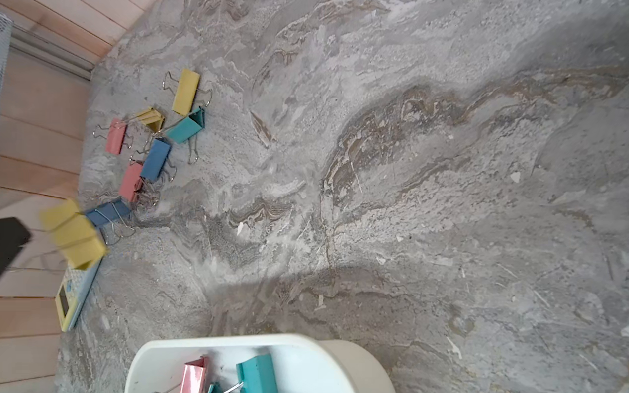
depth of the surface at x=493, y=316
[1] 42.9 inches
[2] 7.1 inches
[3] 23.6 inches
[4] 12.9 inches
[2] 7.1 inches
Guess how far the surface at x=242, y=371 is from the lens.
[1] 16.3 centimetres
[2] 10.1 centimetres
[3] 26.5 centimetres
[3] 26.5 centimetres
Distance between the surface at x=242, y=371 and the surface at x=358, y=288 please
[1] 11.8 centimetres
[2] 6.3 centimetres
[1] 11.8 centimetres
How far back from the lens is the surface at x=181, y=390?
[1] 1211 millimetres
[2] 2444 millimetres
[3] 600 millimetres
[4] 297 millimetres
[4] 297 millimetres
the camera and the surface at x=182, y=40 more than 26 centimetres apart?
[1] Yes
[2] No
[1] Yes
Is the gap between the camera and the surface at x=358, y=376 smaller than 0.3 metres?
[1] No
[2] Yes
[2] Yes
